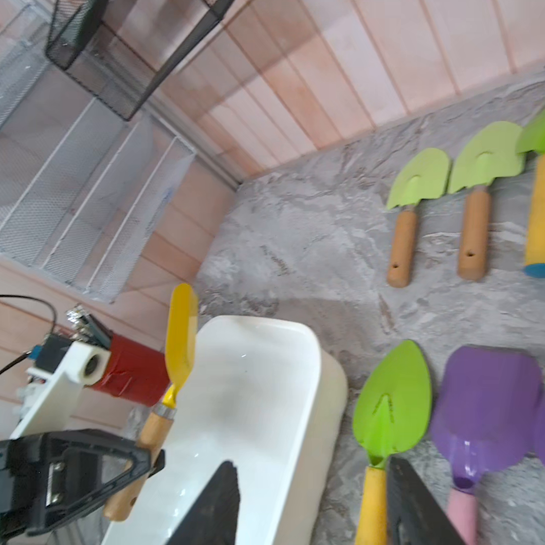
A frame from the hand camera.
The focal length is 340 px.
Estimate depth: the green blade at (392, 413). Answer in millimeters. I'd estimate 282 mm.
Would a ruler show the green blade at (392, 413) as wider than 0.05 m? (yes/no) Yes.
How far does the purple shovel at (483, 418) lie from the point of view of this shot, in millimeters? The purple shovel at (483, 418) sits about 239 mm away.
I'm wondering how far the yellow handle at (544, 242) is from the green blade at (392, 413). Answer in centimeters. approx 17.4 cm
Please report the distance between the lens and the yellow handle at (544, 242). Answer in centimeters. It's 26.3 cm away.
